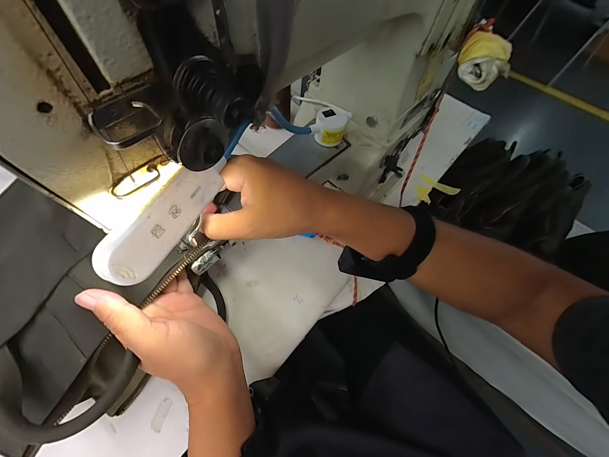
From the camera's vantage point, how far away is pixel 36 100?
76 millimetres

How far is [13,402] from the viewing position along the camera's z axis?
0.190 m

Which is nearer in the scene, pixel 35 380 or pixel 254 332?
pixel 35 380

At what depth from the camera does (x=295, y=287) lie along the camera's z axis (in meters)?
0.373

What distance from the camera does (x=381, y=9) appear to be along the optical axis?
0.604 ft

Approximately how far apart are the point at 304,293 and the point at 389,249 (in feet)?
0.533

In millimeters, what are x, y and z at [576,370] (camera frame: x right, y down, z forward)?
(221, 115, 208)

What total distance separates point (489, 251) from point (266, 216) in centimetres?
23.1

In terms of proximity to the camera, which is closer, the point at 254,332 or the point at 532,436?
the point at 254,332

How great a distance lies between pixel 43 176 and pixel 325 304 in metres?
0.326

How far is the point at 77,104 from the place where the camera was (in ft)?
0.280

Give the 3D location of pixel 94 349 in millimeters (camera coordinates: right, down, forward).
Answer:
(-170, 99, 208)

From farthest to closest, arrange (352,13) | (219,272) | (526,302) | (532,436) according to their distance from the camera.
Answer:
(532,436) > (219,272) > (526,302) > (352,13)

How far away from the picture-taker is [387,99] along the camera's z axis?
0.961 ft

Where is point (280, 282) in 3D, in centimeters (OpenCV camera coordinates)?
(-3.6, 8.0, 37.4)

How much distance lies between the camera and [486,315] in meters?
0.270

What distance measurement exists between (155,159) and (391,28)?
24.5 cm

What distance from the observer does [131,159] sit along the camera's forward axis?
0.395 ft

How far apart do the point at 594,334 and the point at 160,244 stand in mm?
322

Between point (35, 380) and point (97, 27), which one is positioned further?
point (35, 380)

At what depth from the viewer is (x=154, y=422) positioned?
0.943 feet

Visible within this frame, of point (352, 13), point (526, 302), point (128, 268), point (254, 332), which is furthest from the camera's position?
point (254, 332)

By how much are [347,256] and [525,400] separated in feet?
2.614
